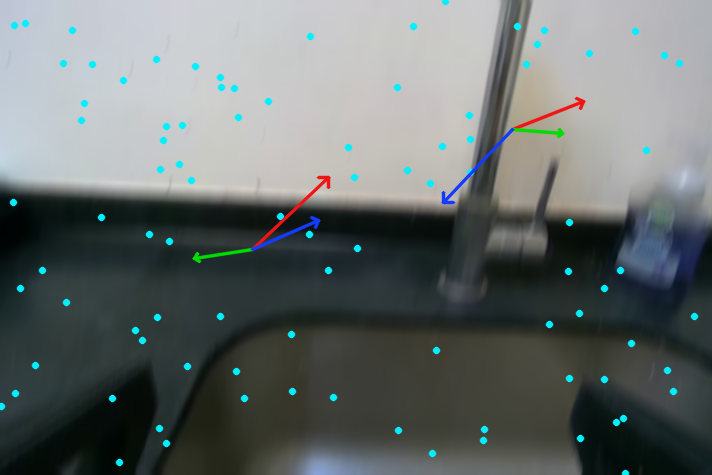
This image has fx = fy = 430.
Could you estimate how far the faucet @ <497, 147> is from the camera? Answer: 373 mm from the camera.
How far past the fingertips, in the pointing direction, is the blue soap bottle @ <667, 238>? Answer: Looks like 314 mm.
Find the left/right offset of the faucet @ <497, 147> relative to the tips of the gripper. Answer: Estimate: 111 mm to the right.
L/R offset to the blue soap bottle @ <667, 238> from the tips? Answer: About 298 mm to the right, I think.
